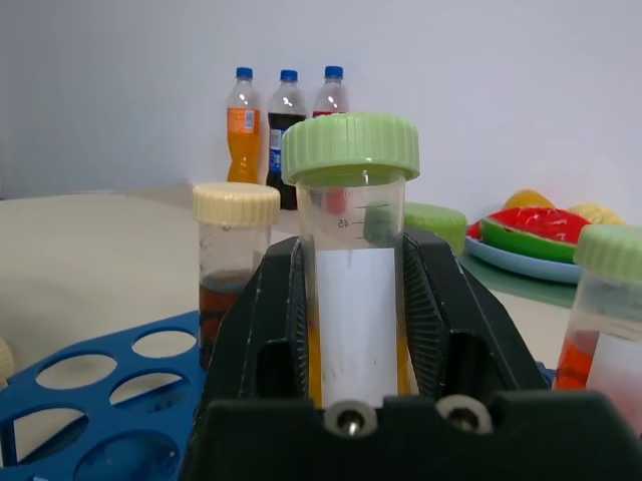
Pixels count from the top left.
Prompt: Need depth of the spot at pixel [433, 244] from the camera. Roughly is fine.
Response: Roughly 9 centimetres.

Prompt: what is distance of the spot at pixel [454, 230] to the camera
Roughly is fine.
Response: 10 centimetres.

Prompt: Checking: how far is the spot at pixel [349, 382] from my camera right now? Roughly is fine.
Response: Approximately 9 centimetres.

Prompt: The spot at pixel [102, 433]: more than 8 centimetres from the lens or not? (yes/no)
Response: yes

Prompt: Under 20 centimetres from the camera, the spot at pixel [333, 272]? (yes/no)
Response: yes

